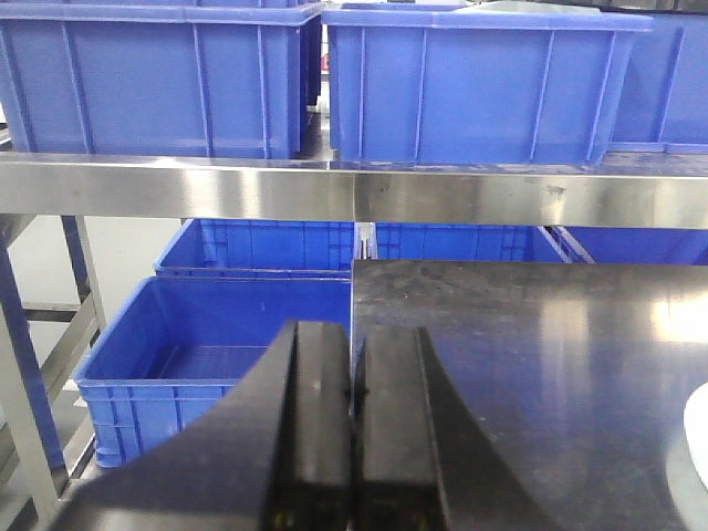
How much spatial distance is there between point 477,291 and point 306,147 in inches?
11.06

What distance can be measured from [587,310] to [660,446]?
170mm

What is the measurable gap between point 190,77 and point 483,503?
598 mm

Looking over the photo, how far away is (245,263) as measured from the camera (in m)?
1.47

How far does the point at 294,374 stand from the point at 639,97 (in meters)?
0.73

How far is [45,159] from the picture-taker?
1.948ft

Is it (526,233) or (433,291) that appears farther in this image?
(526,233)

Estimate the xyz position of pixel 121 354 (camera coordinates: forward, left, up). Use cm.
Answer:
(95.3, 37.8, -19.7)

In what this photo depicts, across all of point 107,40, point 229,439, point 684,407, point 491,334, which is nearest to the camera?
point 229,439

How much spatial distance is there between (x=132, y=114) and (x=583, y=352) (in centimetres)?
51.9

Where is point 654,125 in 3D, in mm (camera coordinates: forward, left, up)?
(704, -402, 148)

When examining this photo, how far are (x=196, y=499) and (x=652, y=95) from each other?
77.6cm

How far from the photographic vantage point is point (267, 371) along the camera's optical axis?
0.318 feet

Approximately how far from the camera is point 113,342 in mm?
930

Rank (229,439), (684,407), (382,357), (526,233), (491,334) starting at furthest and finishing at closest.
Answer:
(526,233), (491,334), (684,407), (382,357), (229,439)

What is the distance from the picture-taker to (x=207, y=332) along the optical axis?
1153 millimetres

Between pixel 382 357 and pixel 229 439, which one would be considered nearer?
pixel 229 439

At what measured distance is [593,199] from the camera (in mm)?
581

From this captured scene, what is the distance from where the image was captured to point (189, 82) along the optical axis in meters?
0.60

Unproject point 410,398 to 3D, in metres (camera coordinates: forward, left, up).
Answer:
(0.092, -0.012, -0.026)

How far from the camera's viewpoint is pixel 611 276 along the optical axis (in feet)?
1.91

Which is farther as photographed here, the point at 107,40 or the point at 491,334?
the point at 107,40

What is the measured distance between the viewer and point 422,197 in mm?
585
